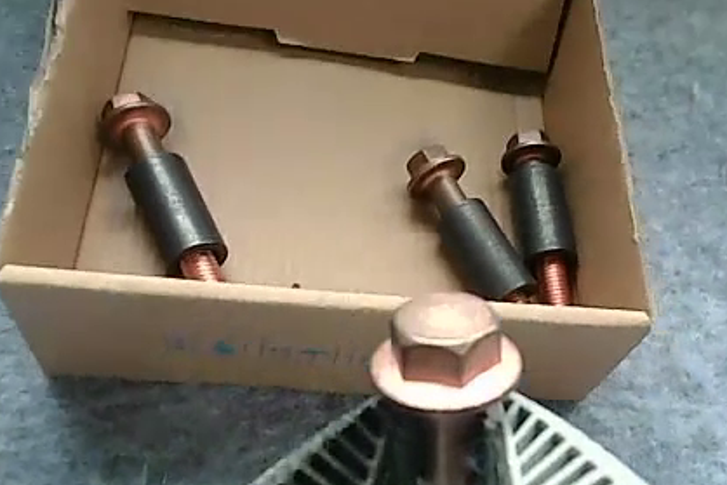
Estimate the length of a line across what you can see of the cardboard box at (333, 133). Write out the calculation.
True span: about 15.6 cm
Endpoints: (28, 114), (623, 151)
Span in the image = sqrt((623 - 28)^2 + (151 - 114)^2) = 596 px
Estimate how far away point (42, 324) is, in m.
0.179
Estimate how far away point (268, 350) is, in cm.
19.7
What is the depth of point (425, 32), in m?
0.279
